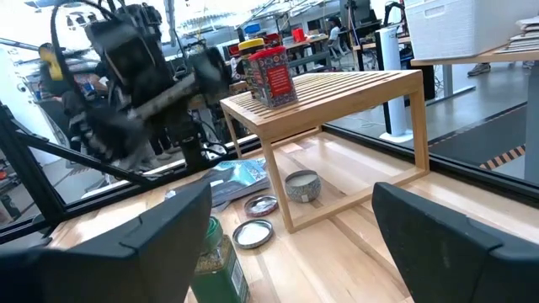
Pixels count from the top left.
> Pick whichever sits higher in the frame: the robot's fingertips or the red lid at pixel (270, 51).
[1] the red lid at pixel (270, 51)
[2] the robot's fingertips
1
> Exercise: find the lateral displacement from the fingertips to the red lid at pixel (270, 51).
0.3 inches to the left.
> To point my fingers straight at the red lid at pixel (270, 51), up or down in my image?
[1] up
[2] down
1
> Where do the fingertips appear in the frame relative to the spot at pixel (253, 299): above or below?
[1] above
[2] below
1
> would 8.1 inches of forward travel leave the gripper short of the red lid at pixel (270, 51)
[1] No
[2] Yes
2
